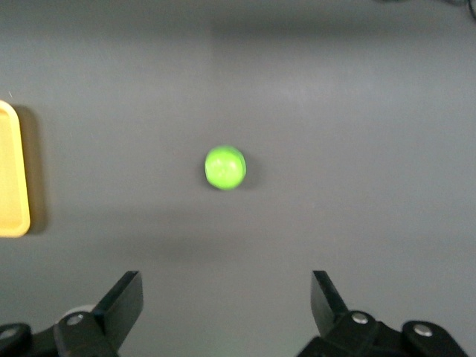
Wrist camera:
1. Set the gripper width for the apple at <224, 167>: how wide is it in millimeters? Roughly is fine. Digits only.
76
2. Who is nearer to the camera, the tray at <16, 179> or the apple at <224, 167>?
apple
